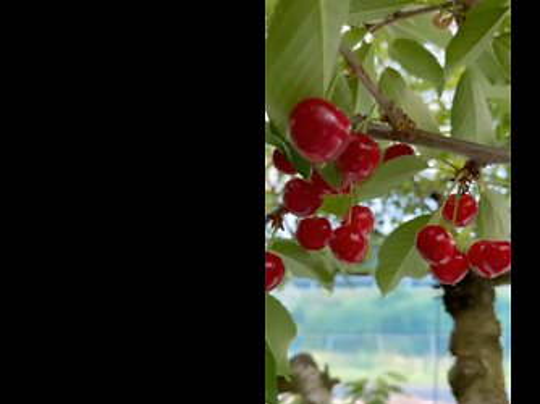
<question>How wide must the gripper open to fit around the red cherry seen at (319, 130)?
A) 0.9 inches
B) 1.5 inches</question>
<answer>A)</answer>
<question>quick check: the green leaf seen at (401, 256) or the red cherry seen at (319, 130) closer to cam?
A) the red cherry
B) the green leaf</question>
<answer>A)</answer>
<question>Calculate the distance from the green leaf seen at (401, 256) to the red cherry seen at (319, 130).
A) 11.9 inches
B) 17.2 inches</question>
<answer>A)</answer>
